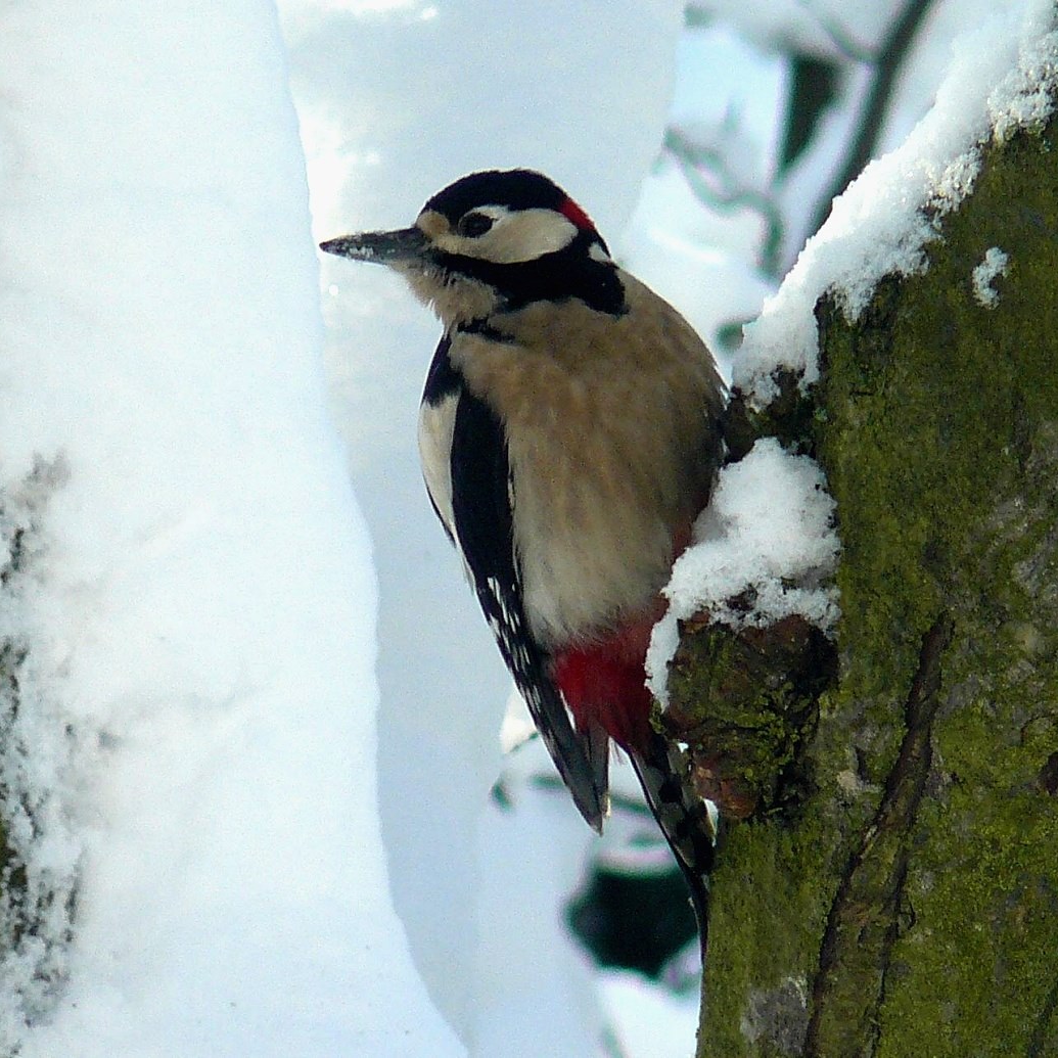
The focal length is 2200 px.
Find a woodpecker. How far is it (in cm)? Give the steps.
Location: (564, 467)
Endpoints: (497, 176), (699, 933)
Span in pixels = √((699 − 497)² + (933 − 176)²) = 783 px
Physical span ≈ 21.0 cm
Distance = focal length × physical span / span in pixels = 2200 × 21.0 / 783 = 59.0 cm
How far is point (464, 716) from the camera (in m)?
0.622
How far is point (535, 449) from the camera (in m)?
0.578
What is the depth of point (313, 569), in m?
0.447
